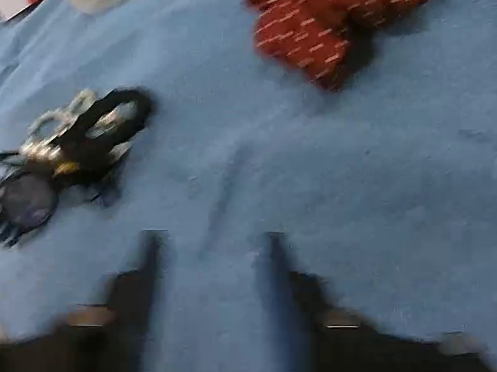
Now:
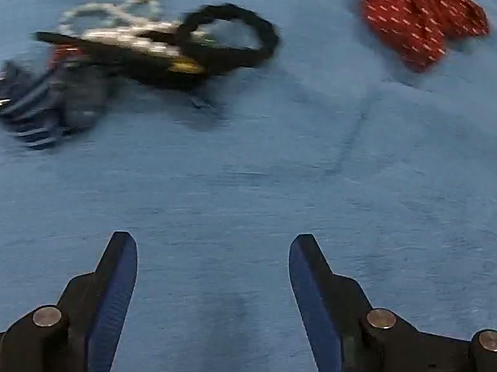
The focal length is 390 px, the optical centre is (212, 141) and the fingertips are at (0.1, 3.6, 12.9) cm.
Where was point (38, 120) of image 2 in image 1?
out of view
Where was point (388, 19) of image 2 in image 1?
[273, 38]
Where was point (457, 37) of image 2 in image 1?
[387, 17]
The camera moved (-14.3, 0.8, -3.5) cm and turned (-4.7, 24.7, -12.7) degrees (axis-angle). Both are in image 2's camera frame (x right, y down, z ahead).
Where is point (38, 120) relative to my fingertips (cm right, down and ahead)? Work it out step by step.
Match in image 1: out of view, so can't triangulate
Estimated depth ~ 18.8 cm
Right of the camera ~ -9.0 cm
Down from the camera ~ -1.1 cm
From the fingertips = (right, down, depth) - fingertips = (-9.0, -1.1, 18.8) - (0.1, 3.6, 12.9) = (-9.1, -4.7, 5.9) cm
Between the fingers? no
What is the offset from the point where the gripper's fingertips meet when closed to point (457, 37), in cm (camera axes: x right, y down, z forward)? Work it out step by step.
Match in image 1: (387, 17)
Lens distortion: too large to triangulate
Estimated depth ~ 21.3 cm
Right of the camera ~ 16.1 cm
Down from the camera ~ -6.9 cm
From the fingertips = (right, down, depth) - fingertips = (16.1, -6.9, 21.3) - (0.1, 3.6, 12.9) = (16.0, -10.5, 8.4) cm
Between the fingers? no
